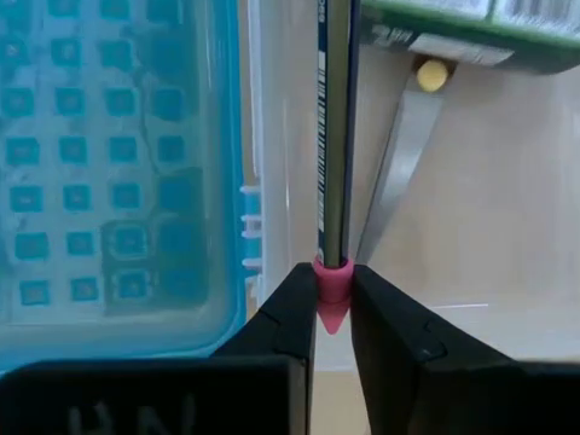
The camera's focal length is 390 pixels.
[request] Which one is closer to the lens, the point at (27, 62) or the point at (383, 416), in this image?
[reply] point at (383, 416)
[request] Can you tell if the point at (335, 117) is closer to the camera than the point at (7, 133)?
[reply] yes
[request] Straight-line distance, the point at (7, 133) to the point at (383, 416), in millimetres? No need to be exact. Digits only.
[reply] 149
[request] Is the point at (241, 41) at less than 70 millimeters from the camera?
[reply] no
[request] What distance is the point at (423, 112) from the camera at, in millimetres? No need to be exact. Digits only.
[reply] 150
[request] Estimate the true distance between the point at (241, 41) and the point at (27, 62). (in millimetres) No need to be exact. Digits only.
[reply] 75
[request] Let me know the depth of the point at (156, 266). (in millimetres) No need to be exact. Digits only.
[reply] 147
